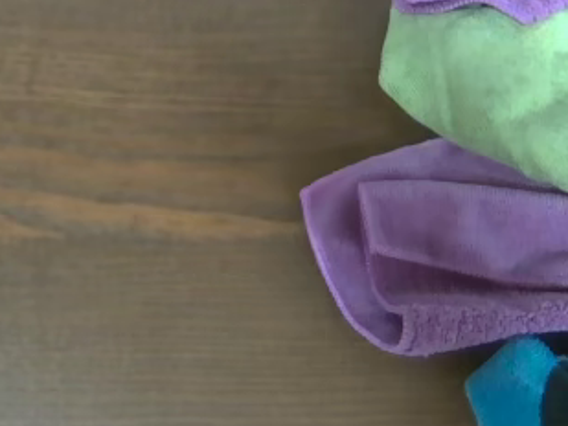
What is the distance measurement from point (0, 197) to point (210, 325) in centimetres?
13.0

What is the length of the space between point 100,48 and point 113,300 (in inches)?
5.91

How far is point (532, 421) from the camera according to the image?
0.841 feet

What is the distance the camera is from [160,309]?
0.996 feet

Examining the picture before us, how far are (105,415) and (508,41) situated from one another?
0.955ft

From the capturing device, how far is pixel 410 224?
317mm

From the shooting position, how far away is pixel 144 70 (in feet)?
1.129

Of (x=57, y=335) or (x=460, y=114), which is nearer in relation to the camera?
(x=57, y=335)

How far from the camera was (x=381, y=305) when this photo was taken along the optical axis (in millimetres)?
306

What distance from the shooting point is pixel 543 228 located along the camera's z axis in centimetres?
32.7

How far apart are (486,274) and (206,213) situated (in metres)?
0.150

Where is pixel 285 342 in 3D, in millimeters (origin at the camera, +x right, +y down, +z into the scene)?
(0, 66, 309)

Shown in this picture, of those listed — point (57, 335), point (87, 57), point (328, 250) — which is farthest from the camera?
point (87, 57)

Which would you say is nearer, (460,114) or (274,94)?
(460,114)

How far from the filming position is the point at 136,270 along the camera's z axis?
0.308 m

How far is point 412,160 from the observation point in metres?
0.333

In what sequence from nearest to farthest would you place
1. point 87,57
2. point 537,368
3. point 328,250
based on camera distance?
point 537,368 < point 328,250 < point 87,57

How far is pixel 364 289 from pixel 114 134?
0.160m

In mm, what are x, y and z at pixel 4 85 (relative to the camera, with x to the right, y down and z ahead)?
(-160, -73, 328)

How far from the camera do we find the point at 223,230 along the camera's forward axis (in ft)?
1.056

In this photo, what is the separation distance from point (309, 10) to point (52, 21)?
0.159m

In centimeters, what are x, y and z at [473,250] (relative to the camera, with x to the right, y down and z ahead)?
(9.8, 1.9, 31.8)

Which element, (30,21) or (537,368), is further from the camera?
(30,21)
